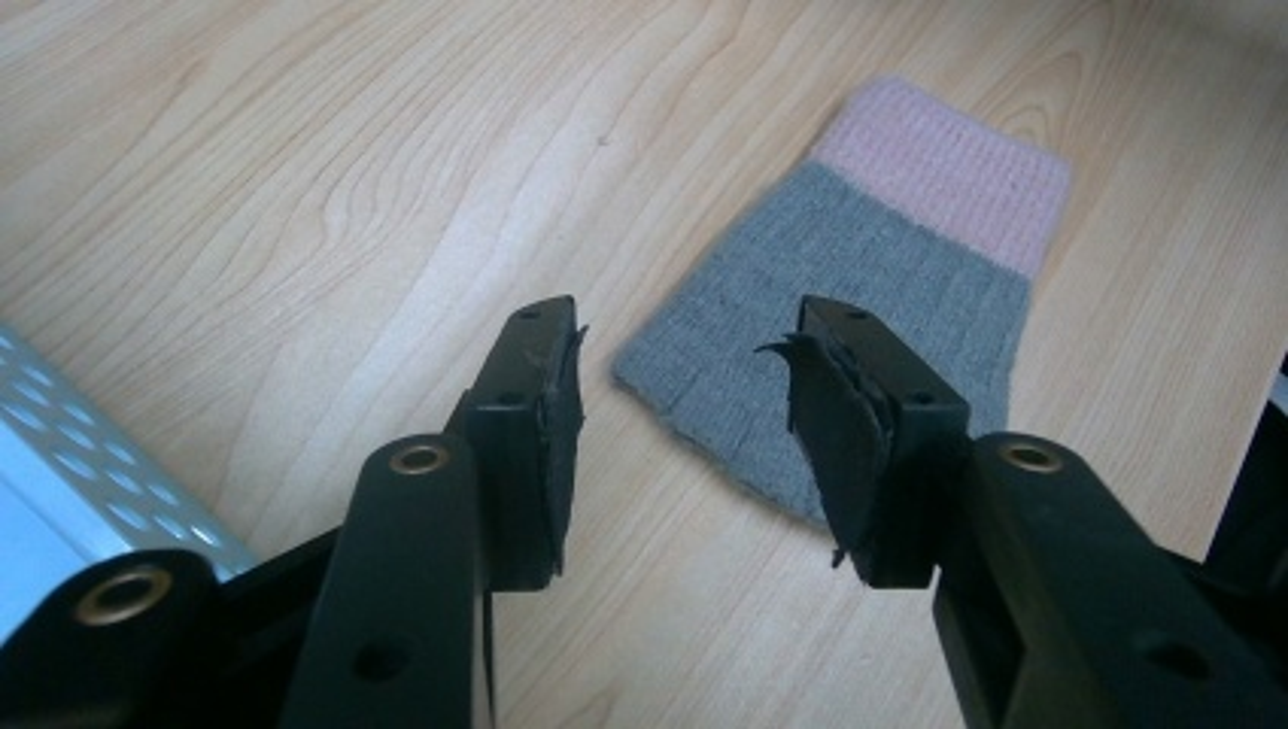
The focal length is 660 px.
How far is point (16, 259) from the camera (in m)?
0.192
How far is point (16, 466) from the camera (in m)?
0.097
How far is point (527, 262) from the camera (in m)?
0.209
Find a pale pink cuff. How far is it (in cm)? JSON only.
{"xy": [976, 186], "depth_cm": 22.0}
